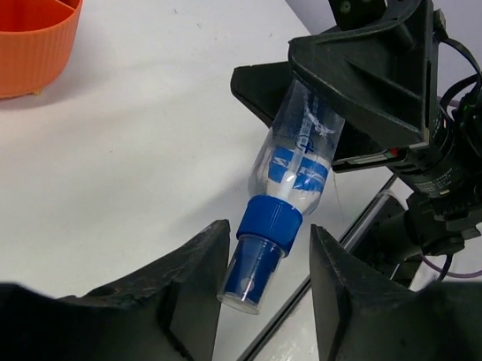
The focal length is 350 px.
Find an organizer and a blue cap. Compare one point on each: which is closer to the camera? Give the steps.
Organizer: pixel (38, 22), depth ≈ 28.5 cm
Blue cap: pixel (270, 218), depth ≈ 12.8 cm
Compare the depths: 12.8 < 28.5
Answer: blue cap
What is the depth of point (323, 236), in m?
0.12
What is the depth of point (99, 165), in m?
0.33
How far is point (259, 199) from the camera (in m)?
0.13
